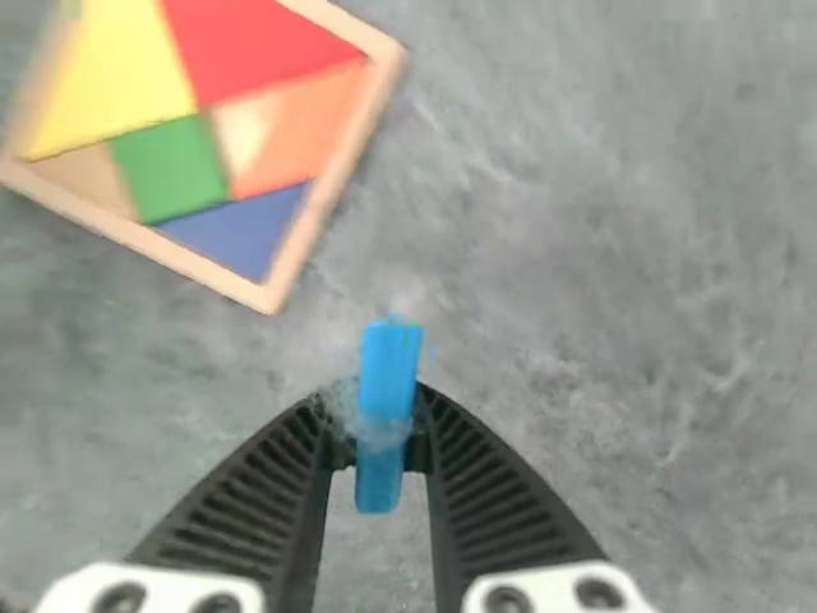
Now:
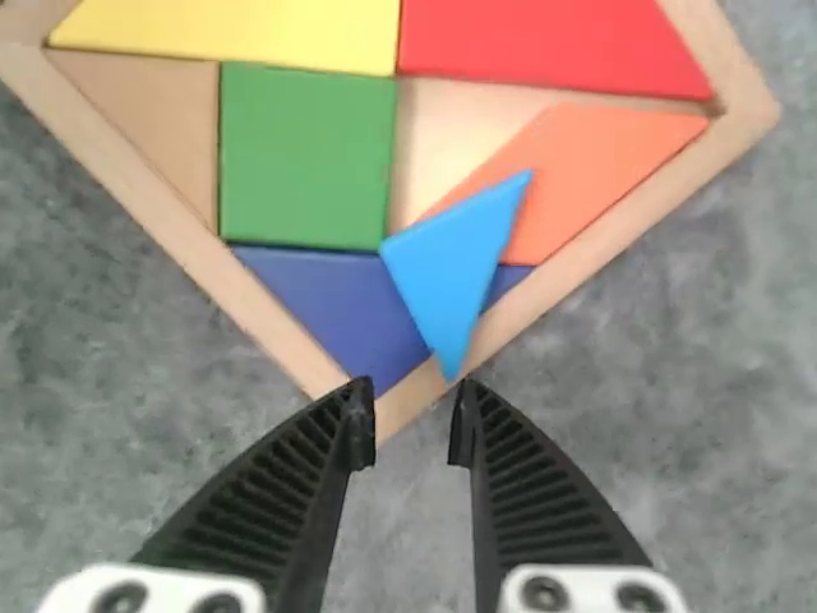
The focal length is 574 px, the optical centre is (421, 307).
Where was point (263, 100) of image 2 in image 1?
[138, 146]
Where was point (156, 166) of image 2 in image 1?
[98, 200]
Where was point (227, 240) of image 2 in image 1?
[149, 224]
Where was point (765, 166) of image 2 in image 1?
[419, 78]
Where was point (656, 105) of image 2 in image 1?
[336, 70]
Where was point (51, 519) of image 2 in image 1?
[112, 434]
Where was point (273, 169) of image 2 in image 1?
[155, 178]
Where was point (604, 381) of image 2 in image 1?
[391, 229]
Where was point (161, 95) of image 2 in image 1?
[88, 164]
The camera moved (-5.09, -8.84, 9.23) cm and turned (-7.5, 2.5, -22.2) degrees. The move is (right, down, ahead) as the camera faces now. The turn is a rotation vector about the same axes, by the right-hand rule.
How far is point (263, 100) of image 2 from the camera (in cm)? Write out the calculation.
Same point in image 1: (138, 146)
Lens distortion: small
Corrected for the turn = (138, 146) rotated by (7.5, -2.5, 22.2) degrees = (193, -52)
Shift in y = -52 - 100 = -152 px
Pixels from centre = -52 - 307 = -359 px
Depth = (focal length * move down - pixels from centre * move ahead) / shift = (574 * (-8.84) - (-359) * 9.23) / (-152) = (-5074.16 - (-3313.57)) / (-152) = -1760.59 / (-152) = 11.6 cm
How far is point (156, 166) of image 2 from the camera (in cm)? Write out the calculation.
Same point in image 1: (98, 200)
Lens distortion: small
Corrected for the turn = (98, 200) rotated by (7.5, -2.5, 22.2) degrees = (133, -12)
Shift in y = -12 - 166 = -178 px
Pixels from centre = -12 - 307 = -319 px
Depth = (focal length * move down - pixels from centre * move ahead) / shift = (574 * (-8.84) - (-319) * 9.23) / (-178) = (-5074.16 - (-2944.37)) / (-178) = -2129.79 / (-178) = 12.0 cm
